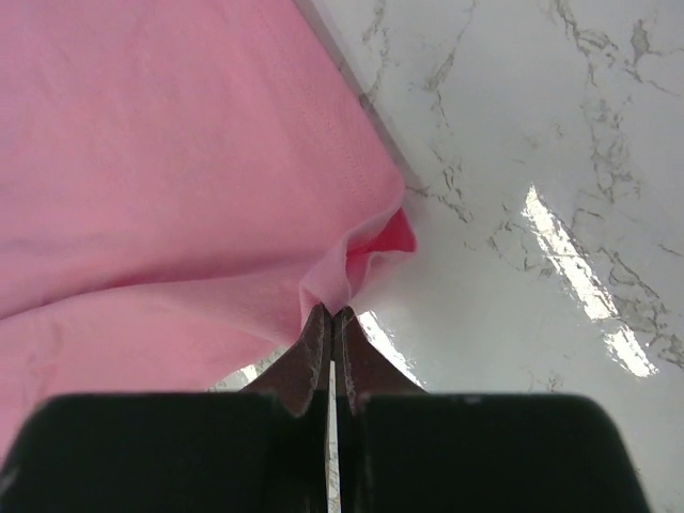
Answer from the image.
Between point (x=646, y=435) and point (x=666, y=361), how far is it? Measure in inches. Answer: Somewhere around 1.2 inches.
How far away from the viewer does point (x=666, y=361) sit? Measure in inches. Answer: It's 6.1 inches away.
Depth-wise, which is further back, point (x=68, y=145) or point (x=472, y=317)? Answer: Point (x=68, y=145) is the farther one.
